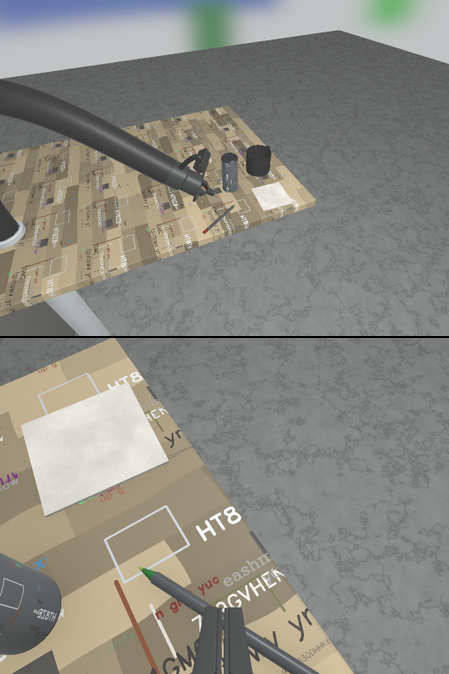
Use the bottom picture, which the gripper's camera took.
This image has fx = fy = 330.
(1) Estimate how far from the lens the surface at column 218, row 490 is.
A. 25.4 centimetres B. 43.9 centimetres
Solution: A
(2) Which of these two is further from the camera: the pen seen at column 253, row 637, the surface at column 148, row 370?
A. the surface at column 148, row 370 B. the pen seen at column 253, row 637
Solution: A
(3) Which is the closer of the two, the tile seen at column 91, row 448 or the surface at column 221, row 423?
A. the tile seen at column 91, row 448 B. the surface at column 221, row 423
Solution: A
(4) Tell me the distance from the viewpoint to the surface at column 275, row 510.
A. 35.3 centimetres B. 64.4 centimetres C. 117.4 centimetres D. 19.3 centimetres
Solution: C
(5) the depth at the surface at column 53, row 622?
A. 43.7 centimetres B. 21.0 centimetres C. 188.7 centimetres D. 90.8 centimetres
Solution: B
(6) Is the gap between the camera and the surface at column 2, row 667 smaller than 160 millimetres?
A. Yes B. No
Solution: B
